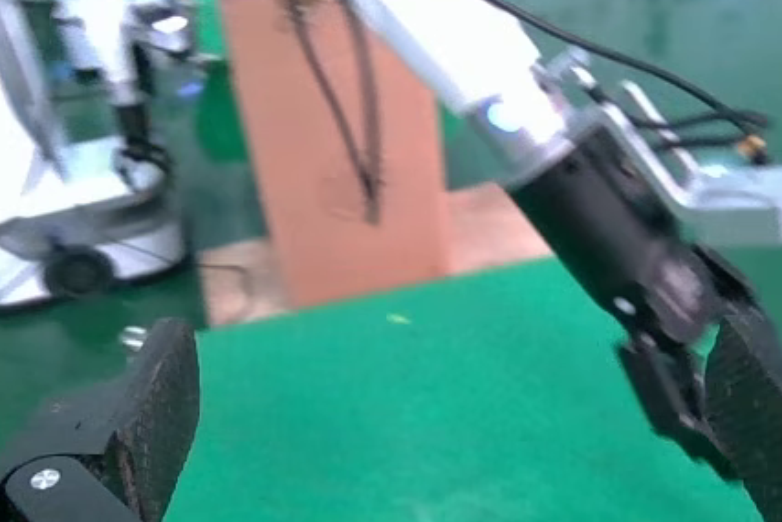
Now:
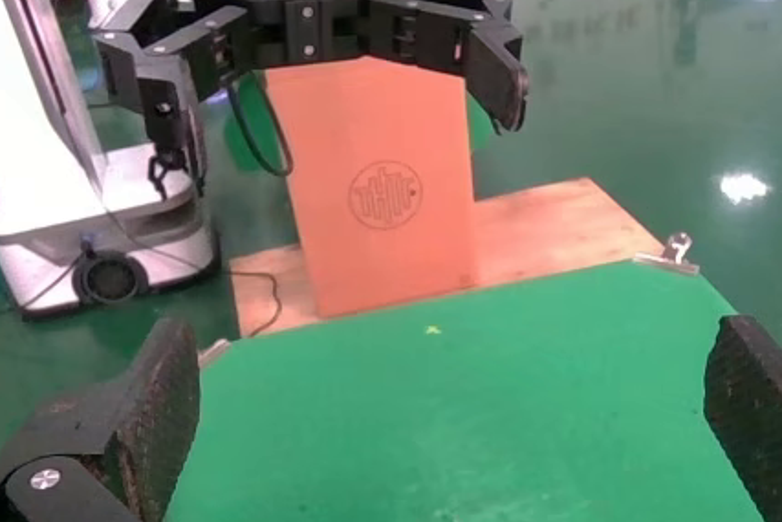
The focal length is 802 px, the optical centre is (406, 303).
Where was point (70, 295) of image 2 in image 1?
[39, 290]
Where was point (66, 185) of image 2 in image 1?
[31, 179]
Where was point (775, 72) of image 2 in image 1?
[745, 62]
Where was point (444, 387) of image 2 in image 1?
[410, 376]
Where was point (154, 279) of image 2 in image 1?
[125, 272]
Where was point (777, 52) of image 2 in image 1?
[747, 42]
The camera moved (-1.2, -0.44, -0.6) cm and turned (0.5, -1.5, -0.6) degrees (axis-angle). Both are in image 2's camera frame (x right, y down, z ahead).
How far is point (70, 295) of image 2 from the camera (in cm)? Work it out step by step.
In image 1: (39, 290)
Lens distortion: small
With the camera's turn undone = (39, 290) rotated by (-0.5, 1.5, 0.6) degrees = (64, 293)
Shift in x = 64 − 70 = -6 px, too small to triangulate
Depth by eye ≈ 177.1 cm
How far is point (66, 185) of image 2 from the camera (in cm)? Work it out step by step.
In image 1: (31, 179)
Lens distortion: small
With the camera's turn undone = (31, 179) rotated by (-0.5, 1.5, 0.6) degrees = (58, 184)
Shift in x = 58 − 66 = -8 px, too small to triangulate
Depth by eye ≈ 173.9 cm
